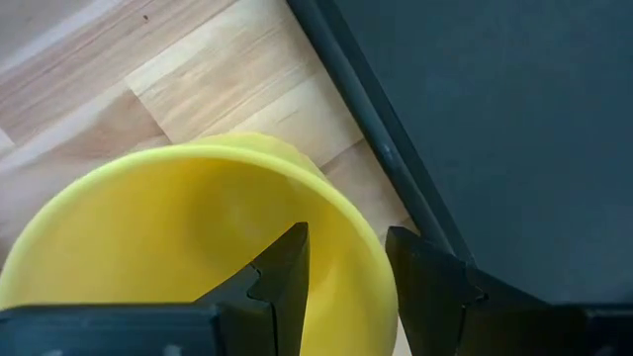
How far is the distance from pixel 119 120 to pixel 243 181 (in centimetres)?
7.3

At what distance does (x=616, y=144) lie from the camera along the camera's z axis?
19.5cm

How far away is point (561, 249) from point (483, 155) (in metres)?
0.084

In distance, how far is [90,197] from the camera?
0.079m

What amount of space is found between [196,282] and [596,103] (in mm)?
247

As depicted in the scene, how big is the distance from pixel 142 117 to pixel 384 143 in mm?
125

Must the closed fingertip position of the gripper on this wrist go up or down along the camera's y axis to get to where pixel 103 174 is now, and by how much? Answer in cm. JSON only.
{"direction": "up", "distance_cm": 2.0}

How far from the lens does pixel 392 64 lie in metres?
0.173

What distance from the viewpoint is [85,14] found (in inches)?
5.96

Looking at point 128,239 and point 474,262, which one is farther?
point 474,262

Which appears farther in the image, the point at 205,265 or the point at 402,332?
the point at 402,332

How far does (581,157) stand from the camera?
7.63 inches

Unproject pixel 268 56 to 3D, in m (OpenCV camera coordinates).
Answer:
(-0.026, -0.063, 0.162)

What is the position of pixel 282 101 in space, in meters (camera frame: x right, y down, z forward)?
(-0.019, -0.041, 0.166)

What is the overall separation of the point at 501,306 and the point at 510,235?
16.4 centimetres

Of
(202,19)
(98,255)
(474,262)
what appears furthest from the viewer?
(474,262)

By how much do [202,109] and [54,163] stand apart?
0.266ft

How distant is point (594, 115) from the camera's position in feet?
0.626

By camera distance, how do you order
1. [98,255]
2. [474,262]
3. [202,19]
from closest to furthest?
[98,255] → [202,19] → [474,262]

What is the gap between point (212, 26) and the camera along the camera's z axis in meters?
0.158

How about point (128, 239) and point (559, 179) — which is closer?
point (128, 239)

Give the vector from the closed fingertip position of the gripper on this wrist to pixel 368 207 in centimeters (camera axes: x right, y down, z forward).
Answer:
(1.7, -0.4, 7.0)

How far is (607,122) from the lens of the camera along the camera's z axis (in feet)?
0.631

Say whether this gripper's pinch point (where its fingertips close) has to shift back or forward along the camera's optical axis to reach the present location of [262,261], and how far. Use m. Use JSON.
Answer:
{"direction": "back", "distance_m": 0.033}

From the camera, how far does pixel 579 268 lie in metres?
0.205

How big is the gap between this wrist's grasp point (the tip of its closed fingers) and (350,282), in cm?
1.8

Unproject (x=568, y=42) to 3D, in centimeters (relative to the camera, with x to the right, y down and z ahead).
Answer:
(14.3, -8.0, 18.2)
